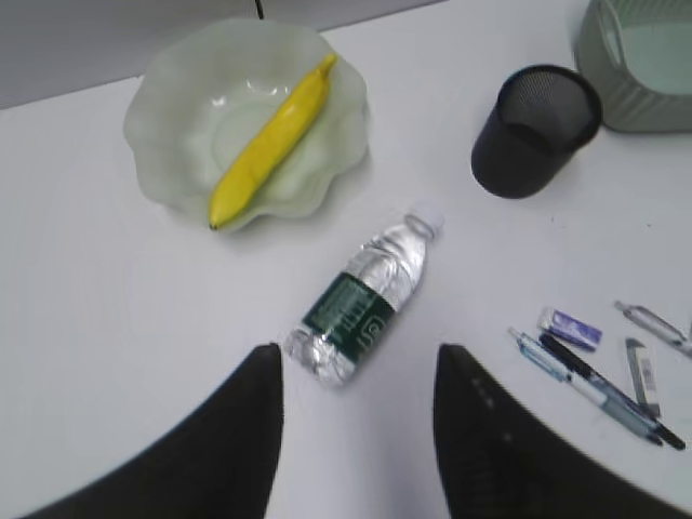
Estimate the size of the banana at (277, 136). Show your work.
Real span ≈ 17.2 cm
Edge pixels: (209, 221), (328, 74)
Span in the image = sqrt((328 - 209)^2 + (221 - 74)^2) = 189 px
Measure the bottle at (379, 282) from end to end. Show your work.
Real span ≈ 17.2 cm
Edge pixels: (308, 369), (438, 212)
Span in the image = sqrt((438 - 308)^2 + (369 - 212)^2) = 204 px
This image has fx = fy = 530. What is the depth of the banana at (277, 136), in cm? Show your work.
Depth = focal length * real span / span in the image = 530 * 17.2 / 189 = 48.2 cm
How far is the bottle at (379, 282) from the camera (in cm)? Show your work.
Depth = focal length * real span / span in the image = 530 * 17.2 / 204 = 44.7 cm
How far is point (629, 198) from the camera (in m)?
0.50
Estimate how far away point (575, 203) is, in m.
0.50
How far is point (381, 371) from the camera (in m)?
0.46
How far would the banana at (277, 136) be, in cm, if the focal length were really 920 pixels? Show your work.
Depth = focal length * real span / span in the image = 920 * 17.2 / 189 = 83.7 cm
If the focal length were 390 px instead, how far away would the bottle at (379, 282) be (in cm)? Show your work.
Depth = focal length * real span / span in the image = 390 * 17.2 / 204 = 32.9 cm
